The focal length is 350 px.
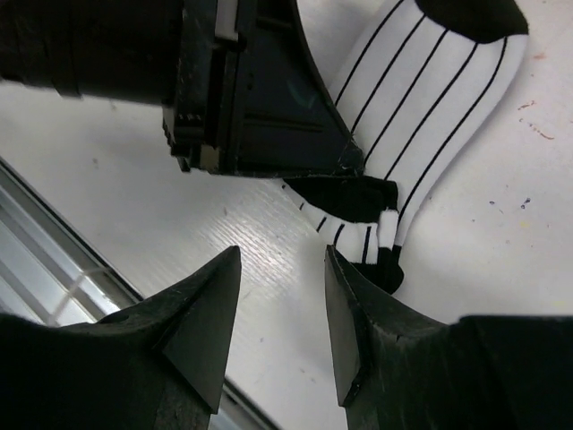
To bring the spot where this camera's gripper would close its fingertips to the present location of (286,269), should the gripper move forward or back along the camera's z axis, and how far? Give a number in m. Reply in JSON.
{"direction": "forward", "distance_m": 0.058}

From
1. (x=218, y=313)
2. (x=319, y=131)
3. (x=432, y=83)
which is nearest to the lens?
(x=218, y=313)

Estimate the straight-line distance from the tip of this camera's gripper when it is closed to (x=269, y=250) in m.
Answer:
0.062

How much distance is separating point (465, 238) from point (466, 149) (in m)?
0.049

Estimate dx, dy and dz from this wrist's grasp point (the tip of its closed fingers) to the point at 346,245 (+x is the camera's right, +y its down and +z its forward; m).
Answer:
(0.032, -0.002, 0.028)

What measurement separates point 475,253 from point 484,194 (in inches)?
1.24

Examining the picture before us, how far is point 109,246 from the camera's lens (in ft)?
0.771

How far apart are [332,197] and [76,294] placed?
0.607ft

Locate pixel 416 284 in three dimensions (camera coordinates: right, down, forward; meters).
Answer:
(0.067, 0.039, 0.190)

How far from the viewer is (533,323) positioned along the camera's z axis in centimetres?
3.3

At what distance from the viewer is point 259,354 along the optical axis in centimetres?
20.6

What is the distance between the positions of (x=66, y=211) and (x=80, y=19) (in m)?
0.175

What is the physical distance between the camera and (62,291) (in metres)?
0.238

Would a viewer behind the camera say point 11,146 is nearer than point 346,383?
No

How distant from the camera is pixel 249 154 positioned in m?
0.157

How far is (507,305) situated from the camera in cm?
18.0

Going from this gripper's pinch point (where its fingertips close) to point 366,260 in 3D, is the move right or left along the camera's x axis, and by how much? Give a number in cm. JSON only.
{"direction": "right", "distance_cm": 4.1}

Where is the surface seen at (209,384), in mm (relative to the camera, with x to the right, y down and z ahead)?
(-24, 50, 101)

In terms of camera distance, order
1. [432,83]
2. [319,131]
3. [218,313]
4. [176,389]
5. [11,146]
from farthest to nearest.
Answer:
1. [11,146]
2. [432,83]
3. [319,131]
4. [218,313]
5. [176,389]

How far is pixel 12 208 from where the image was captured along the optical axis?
0.834ft

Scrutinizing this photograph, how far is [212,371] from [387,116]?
6.35 inches

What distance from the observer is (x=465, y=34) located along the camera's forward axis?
0.615ft

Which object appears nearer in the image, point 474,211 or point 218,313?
point 218,313

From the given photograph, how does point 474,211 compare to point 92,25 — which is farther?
point 474,211

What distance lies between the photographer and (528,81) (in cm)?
18.6

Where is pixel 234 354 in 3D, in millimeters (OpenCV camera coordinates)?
(-36, 85, 210)

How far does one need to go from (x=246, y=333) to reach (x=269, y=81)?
14.2 cm
